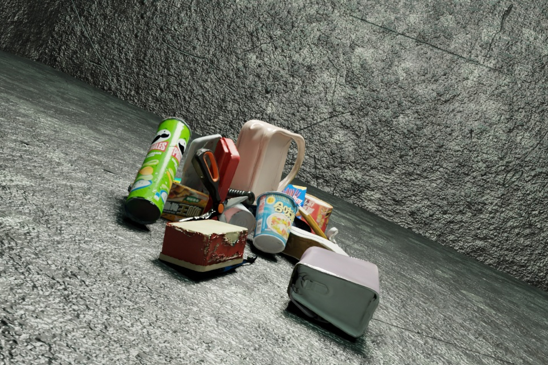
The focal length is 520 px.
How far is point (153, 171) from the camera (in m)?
0.979
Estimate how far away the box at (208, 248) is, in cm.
87.8
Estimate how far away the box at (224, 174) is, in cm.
110.6
